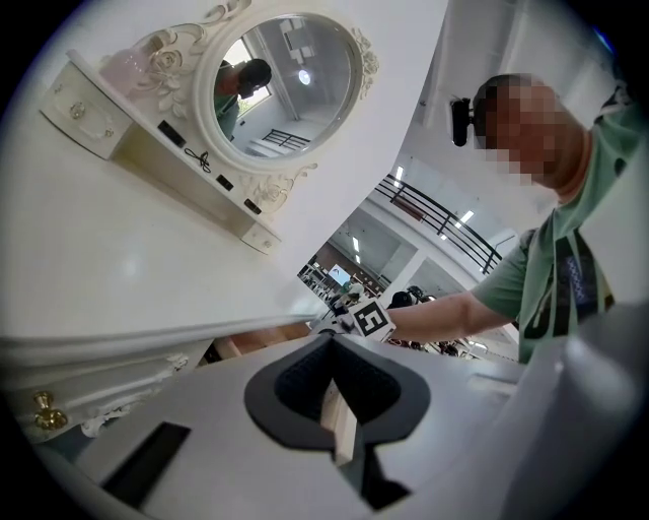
measured depth of the spot at pixel (320, 270) (meters) = 5.79
camera range to the spot at pixel (457, 327) (meters) = 0.27
the spot at pixel (417, 223) → the spot at pixel (250, 340) length (meters) = 3.34
larger camera distance the spot at pixel (258, 265) or the spot at pixel (385, 237) = spot at pixel (385, 237)
